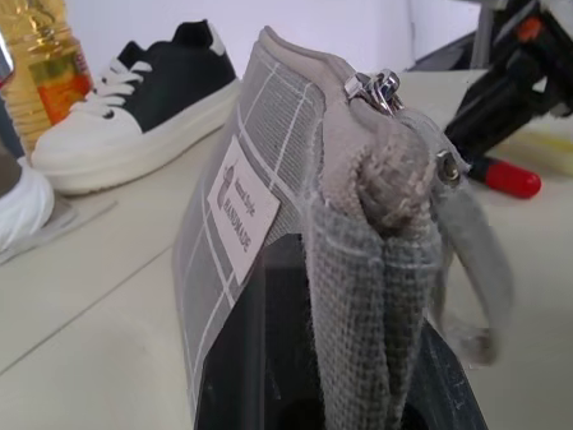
[request] Depth ordering question: the point at (431, 393) in front of the point at (306, 86) relative to the camera?
[reply] yes
[request] Which is nearest the camera out of the point at (480, 106) and the point at (563, 14)?
[reply] the point at (563, 14)
[request] How far off is the point at (7, 360) from whoever took this picture?
[reply] 25.9 centimeters
